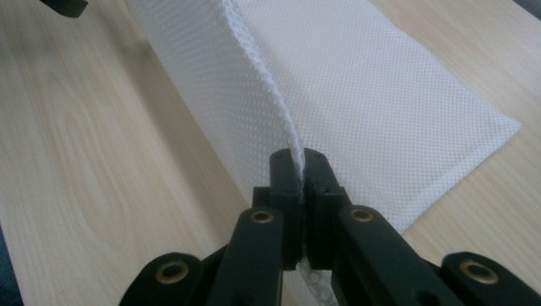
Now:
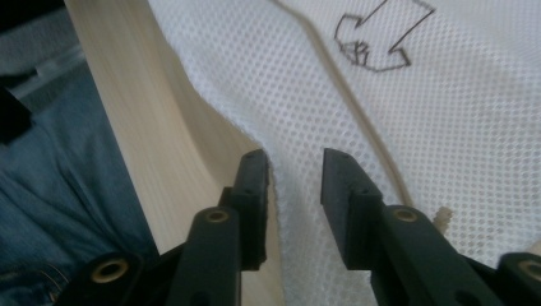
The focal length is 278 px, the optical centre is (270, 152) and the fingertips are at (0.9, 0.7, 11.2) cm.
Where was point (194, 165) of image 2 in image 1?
[77, 221]
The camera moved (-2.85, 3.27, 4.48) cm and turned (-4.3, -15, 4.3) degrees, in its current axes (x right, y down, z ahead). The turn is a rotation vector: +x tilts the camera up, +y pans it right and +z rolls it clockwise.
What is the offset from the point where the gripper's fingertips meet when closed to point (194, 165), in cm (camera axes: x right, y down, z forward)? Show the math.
Match in image 1: (77, 221)
Lens distortion: small
With the camera's turn undone = (77, 221) rotated by (4.3, 15, -4.3) degrees = (176, 202)
Parallax in y = 202 - 165 = 37 px
Pixels from centre = 202 - 152 = 50 px
Depth = (focal length * move down - pixels from centre * move ahead) / parallax = (278 * 3.27 - 50 * 4.48) / 37 = (909.06 - 224) / 37 = 685.06 / 37 = 18.5 cm
Right of the camera = (x - centre x) * depth / focal length = (194 - 270) * 18.5 / 278 = -5.1 cm
Down from the camera = (y - centre y) * depth / focal length = (165 - 152) * 18.5 / 278 = 0.9 cm
Offset = (right, down, depth) - fingertips = (-5.1, 0.9, 18.5) - (0.9, 0.7, 11.2) = (-6.0, 0.2, 7.3) cm
Between the fingers? no
